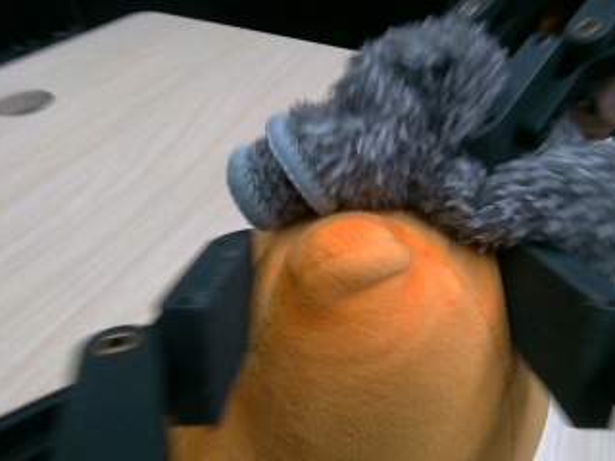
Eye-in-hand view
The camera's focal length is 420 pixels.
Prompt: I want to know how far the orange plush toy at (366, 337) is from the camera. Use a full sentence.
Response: The picture puts the orange plush toy at (366, 337) at a depth of 7.3 cm.

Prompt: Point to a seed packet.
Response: I can't answer that: there isn't a seed packet in the photo.

